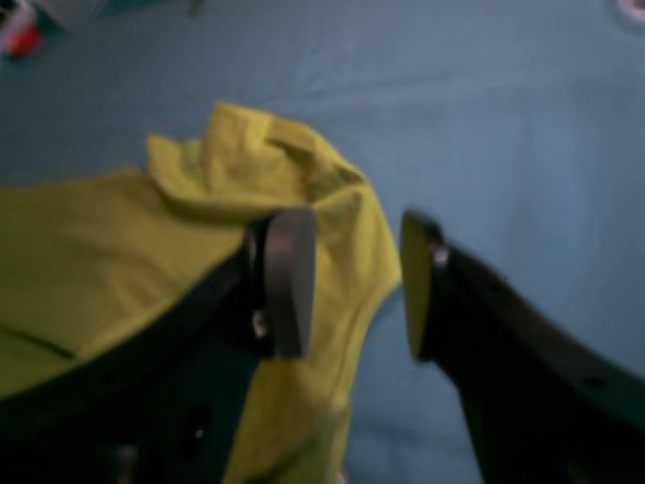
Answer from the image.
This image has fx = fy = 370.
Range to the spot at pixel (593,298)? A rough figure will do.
Its depth is about 0.19 metres.
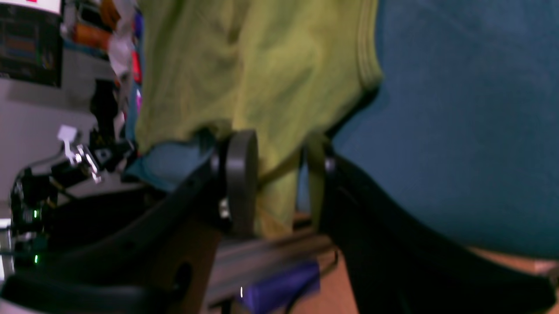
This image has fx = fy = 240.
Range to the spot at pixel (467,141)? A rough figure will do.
Its depth is about 0.09 metres.
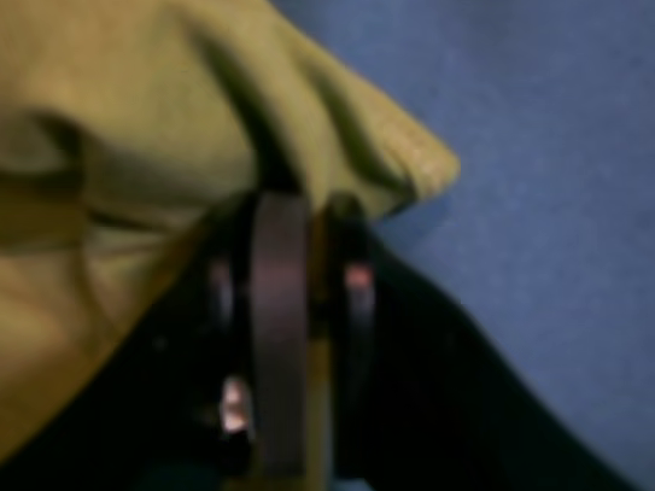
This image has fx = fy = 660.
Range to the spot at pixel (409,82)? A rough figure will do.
Its depth is about 0.12 metres.
